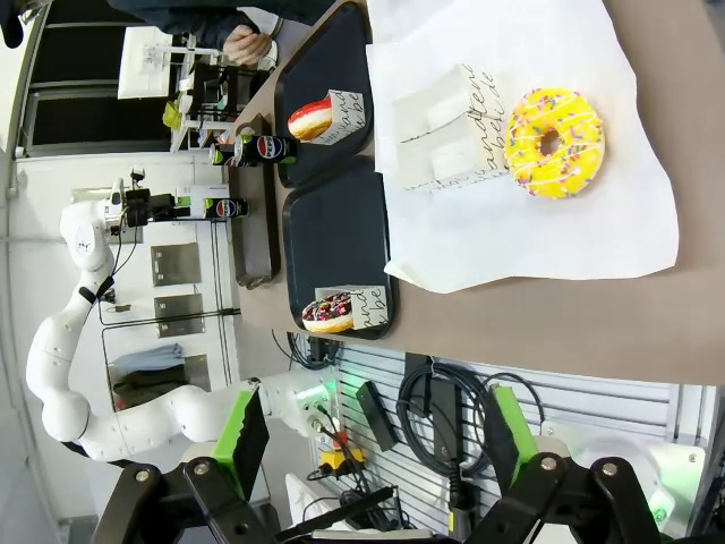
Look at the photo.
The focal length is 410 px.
Need the farther of pixel 522,274 and pixel 24,285 from the camera.
A) pixel 522,274
B) pixel 24,285
B
Need the farther of pixel 389,440 and pixel 472,511 from the camera.
A) pixel 389,440
B) pixel 472,511
A
Need the farther of pixel 672,485 and pixel 141,118 from the camera.
A) pixel 141,118
B) pixel 672,485
A
Based on this photo, what's the distance between pixel 472,511 and pixel 672,485?
A) 0.36 m
B) 0.09 m
C) 0.17 m
D) 0.04 m
A
Could you check if pixel 289,85 is closer to the camera than 1.5 m?
A) No
B) Yes
B
